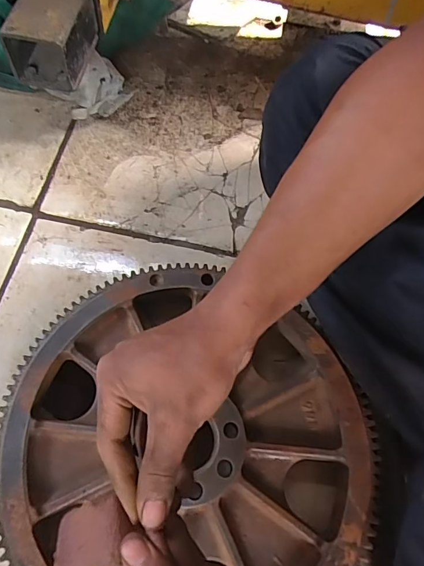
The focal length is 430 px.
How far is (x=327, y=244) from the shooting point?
0.28 metres

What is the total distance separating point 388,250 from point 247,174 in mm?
258

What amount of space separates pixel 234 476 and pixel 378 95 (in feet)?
1.00

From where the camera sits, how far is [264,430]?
39.0cm

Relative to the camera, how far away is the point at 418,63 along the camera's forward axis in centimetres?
26.4

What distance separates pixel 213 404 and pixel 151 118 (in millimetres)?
419

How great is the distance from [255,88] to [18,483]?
0.53 meters

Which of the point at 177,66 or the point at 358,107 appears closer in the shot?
the point at 358,107

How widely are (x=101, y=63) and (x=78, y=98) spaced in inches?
1.94

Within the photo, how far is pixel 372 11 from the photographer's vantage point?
491 mm

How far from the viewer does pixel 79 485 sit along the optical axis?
1.170 feet

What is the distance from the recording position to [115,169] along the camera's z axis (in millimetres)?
523

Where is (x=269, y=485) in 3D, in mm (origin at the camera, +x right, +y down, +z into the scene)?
(47, 168, 376)

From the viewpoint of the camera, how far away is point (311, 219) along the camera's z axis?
279 millimetres

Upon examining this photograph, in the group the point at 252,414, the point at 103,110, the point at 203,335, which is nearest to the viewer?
the point at 203,335

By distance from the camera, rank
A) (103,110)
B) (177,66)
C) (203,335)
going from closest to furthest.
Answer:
(203,335) → (103,110) → (177,66)

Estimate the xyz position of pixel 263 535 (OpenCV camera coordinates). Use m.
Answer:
(0.040, 0.201, 0.363)

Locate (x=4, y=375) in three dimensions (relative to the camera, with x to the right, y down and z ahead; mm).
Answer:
(-204, 90, 420)

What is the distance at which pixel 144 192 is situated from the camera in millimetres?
515

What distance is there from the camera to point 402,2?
47.0 cm

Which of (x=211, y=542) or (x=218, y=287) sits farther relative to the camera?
(x=211, y=542)

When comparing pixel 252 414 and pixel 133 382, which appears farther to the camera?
pixel 252 414

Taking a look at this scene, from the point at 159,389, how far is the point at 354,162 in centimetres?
18.5
